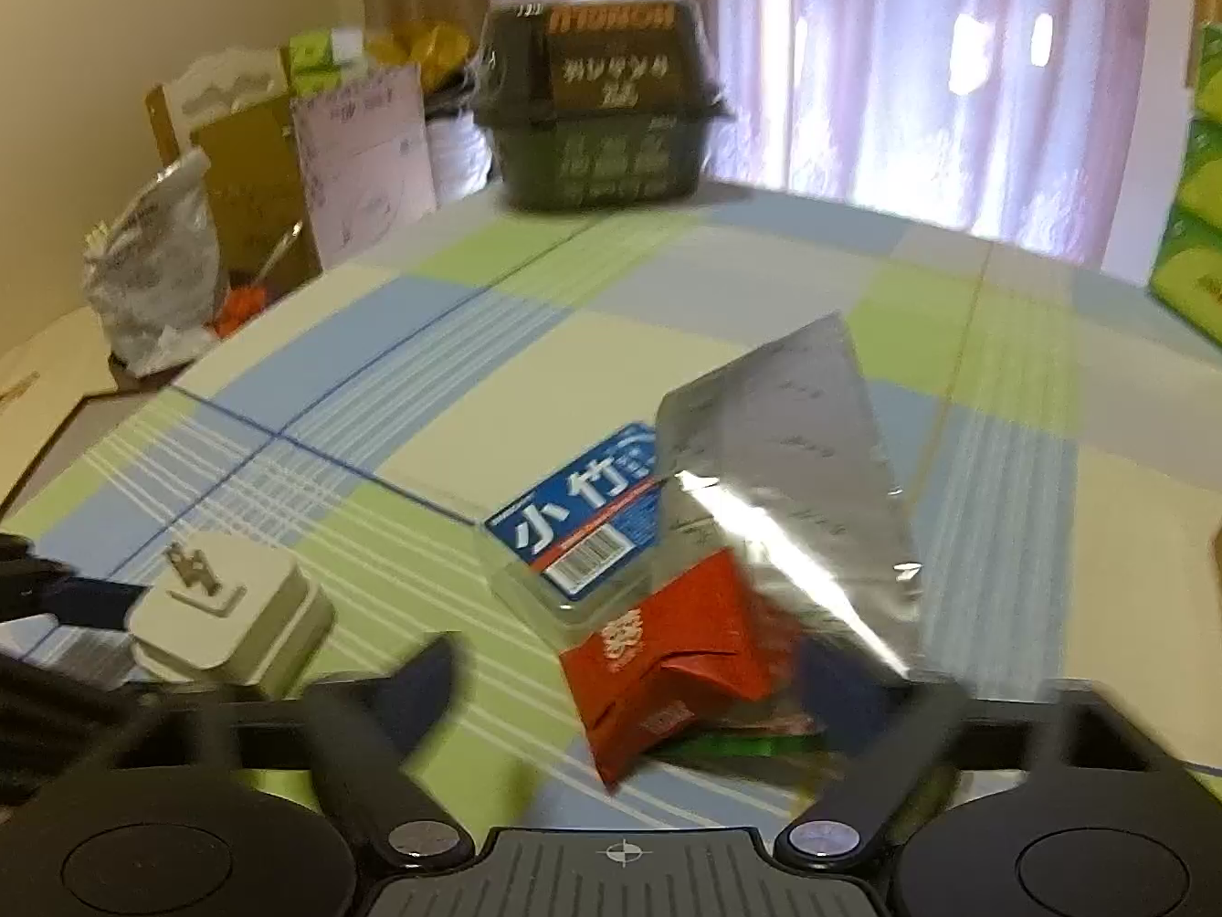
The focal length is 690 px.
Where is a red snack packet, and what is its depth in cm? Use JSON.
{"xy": [682, 655], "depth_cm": 17.3}
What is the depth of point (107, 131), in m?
1.09
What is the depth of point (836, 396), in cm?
23.4
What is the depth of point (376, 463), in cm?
30.0
